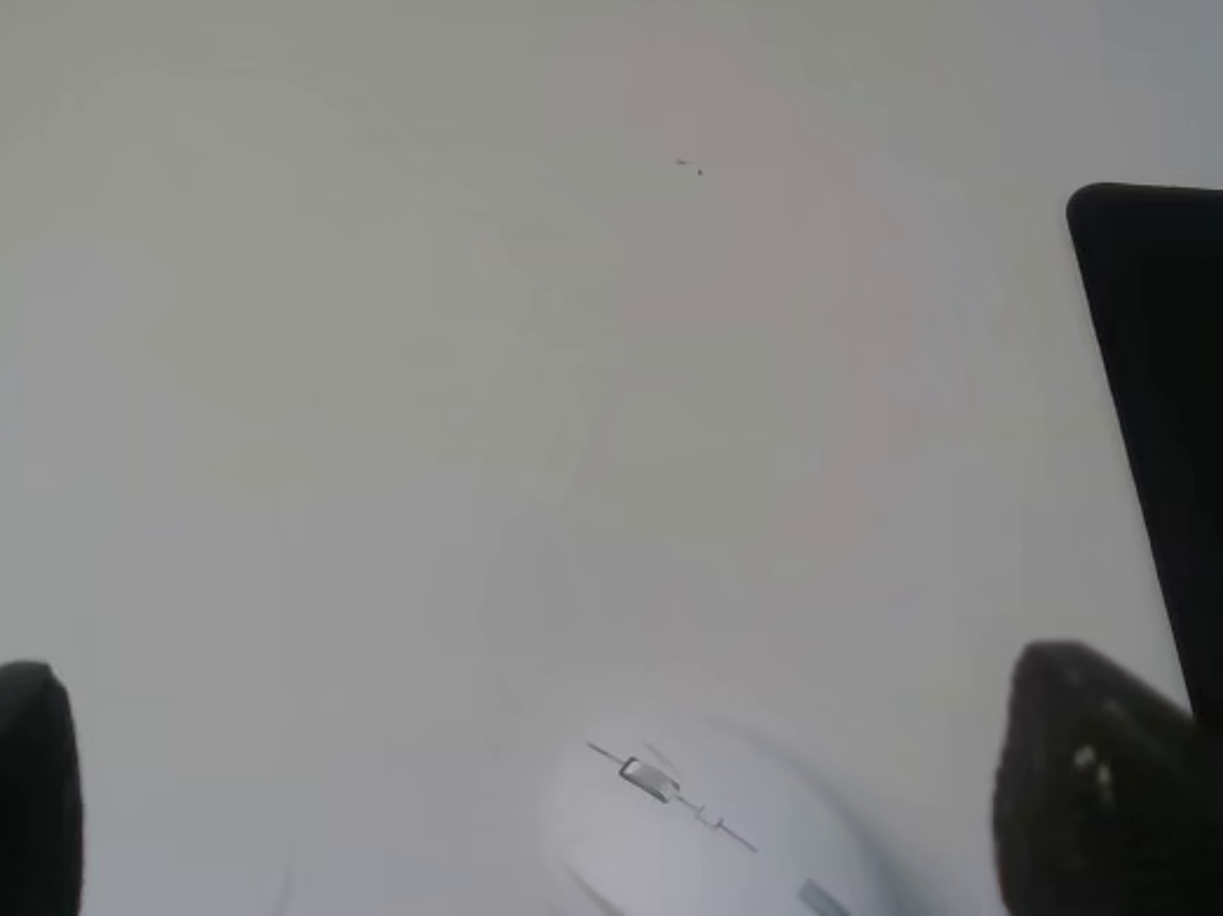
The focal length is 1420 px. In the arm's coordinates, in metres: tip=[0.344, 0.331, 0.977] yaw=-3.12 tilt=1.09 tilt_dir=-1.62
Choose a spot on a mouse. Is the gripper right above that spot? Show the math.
Mouse: pixel (720, 828)
Spot straight below the gripper: below the image
Gap right in the image ~ 0.083 m
Gap up in the image ~ 0.077 m
Image right, in the arm's axes = (cos(yaw), sin(yaw)) = (cos(-3.12), sin(-3.12)) = (-1.000, -0.022)
Image up, in the arm's axes = (-sin(yaw), cos(yaw)) = (0.022, -1.000)
Move = gap right * image right + gap up * image up = 0.083 * (-1.000, -0.022) + 0.077 * (0.022, -1.000) = (-0.081, -0.079) m
New position = tip + move = (0.344, 0.331) + (-0.081, -0.079) = (0.263, 0.252) m
Distance to move = sqrt((-0.081)**2 + (-0.079)**2) = 0.113 m
Lined up (within 0.02 m)? 0.113 >= 0.02, so no
